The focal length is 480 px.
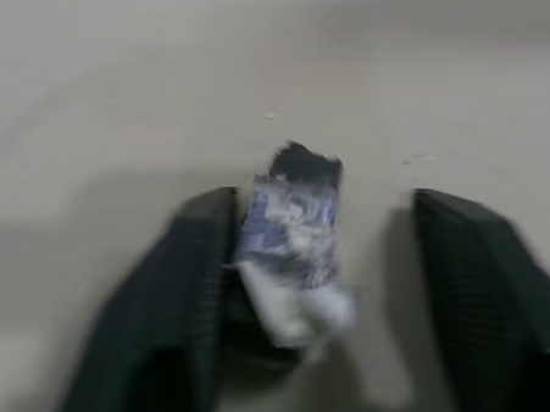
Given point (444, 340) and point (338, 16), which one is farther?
point (338, 16)

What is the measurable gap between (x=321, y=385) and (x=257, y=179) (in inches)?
1.60

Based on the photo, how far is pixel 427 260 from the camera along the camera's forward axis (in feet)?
0.316

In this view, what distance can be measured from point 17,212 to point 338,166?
7.5 centimetres

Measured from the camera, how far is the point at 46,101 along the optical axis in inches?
5.05

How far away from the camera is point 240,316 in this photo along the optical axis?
0.278ft

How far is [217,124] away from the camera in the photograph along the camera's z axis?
0.398ft

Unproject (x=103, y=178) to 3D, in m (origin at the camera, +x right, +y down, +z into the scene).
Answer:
(-0.041, -0.007, 0.117)

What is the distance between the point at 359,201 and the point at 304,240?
0.027m

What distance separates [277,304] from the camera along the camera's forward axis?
82 millimetres

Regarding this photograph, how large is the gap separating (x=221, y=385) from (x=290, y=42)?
9.0 cm

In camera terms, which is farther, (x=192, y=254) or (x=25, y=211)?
(x=25, y=211)

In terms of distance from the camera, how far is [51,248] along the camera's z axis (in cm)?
11.0

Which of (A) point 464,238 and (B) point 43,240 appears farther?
(B) point 43,240

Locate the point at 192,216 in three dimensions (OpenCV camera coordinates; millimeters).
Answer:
(-14, 2, 85)

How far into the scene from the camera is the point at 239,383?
90 millimetres

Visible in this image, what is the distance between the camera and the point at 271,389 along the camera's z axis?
8.9cm

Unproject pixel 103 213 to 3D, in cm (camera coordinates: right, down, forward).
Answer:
(-3.9, 0.2, 11.2)

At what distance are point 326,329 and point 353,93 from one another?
0.065 meters

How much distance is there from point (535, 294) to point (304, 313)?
0.035 meters

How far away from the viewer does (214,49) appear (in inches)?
5.23
